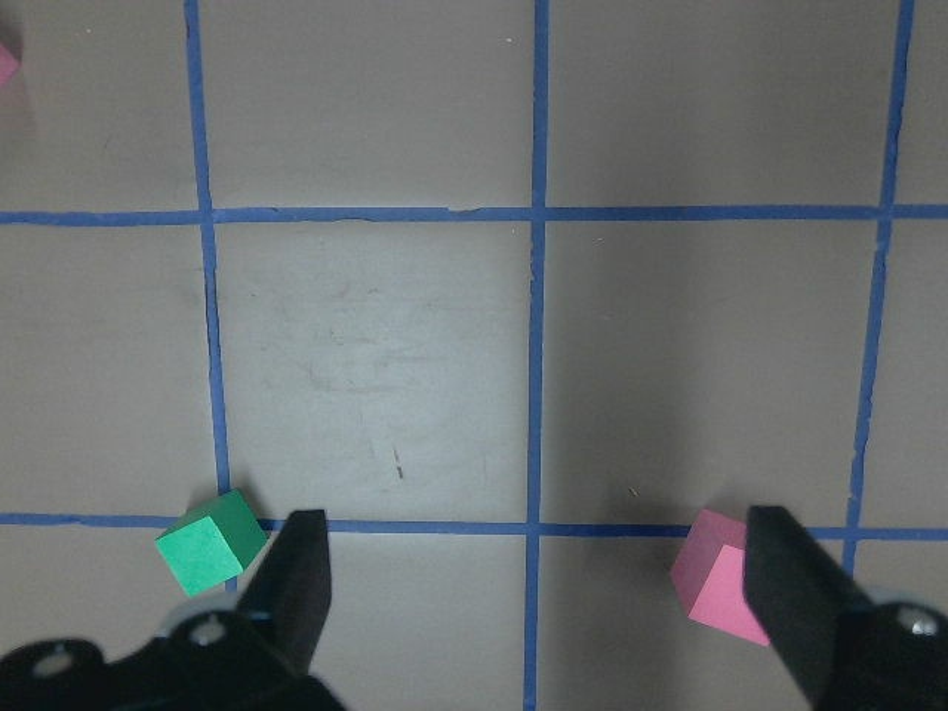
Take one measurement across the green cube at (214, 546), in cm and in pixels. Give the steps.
Real size ≈ 5.5 cm
Opposite edges: (194, 510), (230, 576)
Size in pixels = √((230 − 194)² + (576 − 510)²) = 75 px
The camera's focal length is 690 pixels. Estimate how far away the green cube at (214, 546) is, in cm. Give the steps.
Depth = focal length × real size ÷ size in pixels = 690 × 5.5 ÷ 75 = 50.6 cm
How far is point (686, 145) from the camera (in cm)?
47.8
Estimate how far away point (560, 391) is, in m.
0.514
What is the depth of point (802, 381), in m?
0.505
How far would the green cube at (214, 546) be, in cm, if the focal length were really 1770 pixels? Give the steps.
Depth = focal length × real size ÷ size in pixels = 1770 × 5.5 ÷ 75 = 129.8 cm
